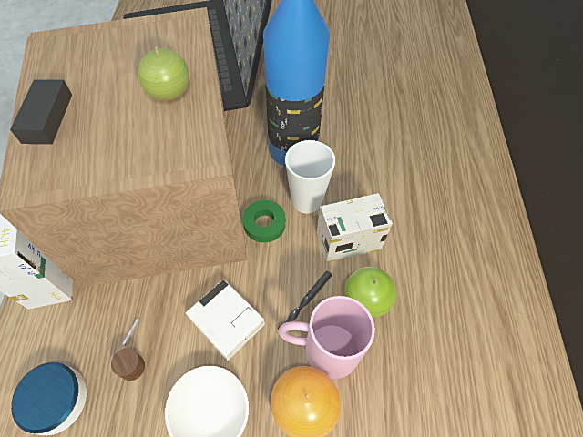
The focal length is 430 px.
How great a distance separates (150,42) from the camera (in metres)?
0.58

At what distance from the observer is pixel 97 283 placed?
0.63 meters

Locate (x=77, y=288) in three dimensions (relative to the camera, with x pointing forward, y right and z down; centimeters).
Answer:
(62.9, -32.4, 10.6)

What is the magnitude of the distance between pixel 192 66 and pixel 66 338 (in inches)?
16.51

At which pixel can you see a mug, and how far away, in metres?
(335,334), 0.599 metres

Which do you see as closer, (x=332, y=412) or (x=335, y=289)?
(x=332, y=412)

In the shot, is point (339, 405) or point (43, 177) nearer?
point (43, 177)

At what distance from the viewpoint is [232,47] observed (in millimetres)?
891

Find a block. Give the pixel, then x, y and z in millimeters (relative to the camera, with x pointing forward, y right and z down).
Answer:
[42, 112], at (479, -289, -124)

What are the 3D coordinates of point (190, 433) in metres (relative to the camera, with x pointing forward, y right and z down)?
(0.527, -0.125, 0.268)

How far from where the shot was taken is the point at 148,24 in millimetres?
600

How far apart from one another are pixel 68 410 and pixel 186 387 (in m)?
0.14

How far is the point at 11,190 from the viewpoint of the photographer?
1.483 ft

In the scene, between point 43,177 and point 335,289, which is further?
point 335,289

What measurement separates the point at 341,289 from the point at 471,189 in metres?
0.28

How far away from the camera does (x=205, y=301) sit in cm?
59.4

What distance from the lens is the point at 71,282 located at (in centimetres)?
62.8

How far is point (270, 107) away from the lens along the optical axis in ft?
2.15

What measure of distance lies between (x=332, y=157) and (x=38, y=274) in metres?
0.43
